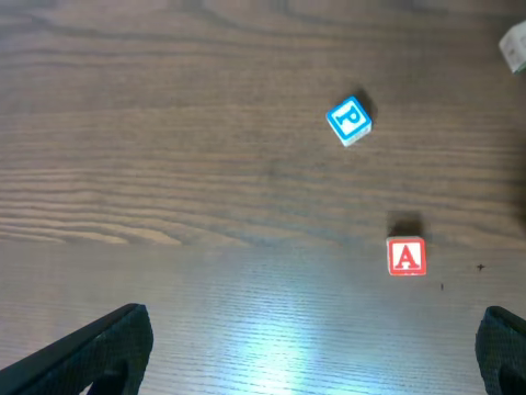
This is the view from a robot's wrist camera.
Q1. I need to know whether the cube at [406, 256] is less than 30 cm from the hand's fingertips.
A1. Yes.

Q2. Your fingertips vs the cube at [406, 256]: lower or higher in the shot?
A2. Lower.

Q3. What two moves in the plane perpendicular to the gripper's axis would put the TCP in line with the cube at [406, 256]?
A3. 8.0 cm to the right; 10.3 cm down.

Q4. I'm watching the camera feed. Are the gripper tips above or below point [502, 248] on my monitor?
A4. Below.

